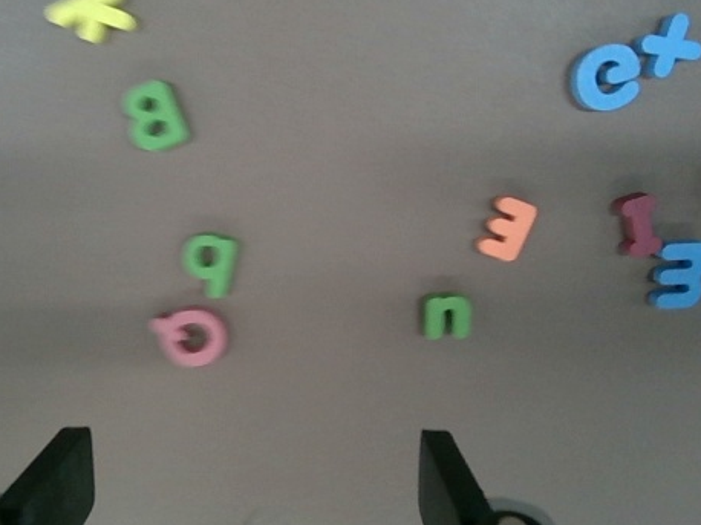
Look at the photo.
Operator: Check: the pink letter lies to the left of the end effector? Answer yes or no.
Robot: Yes.
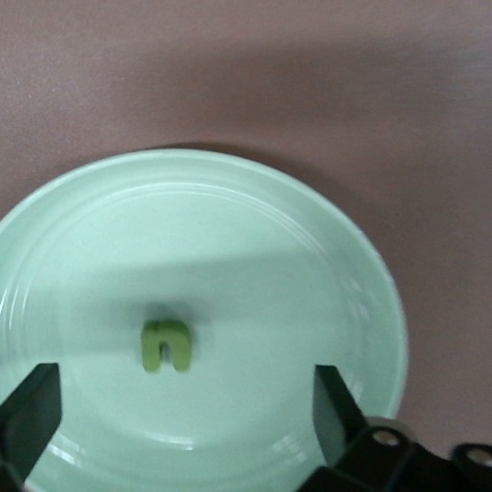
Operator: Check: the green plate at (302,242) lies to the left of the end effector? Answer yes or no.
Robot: No.
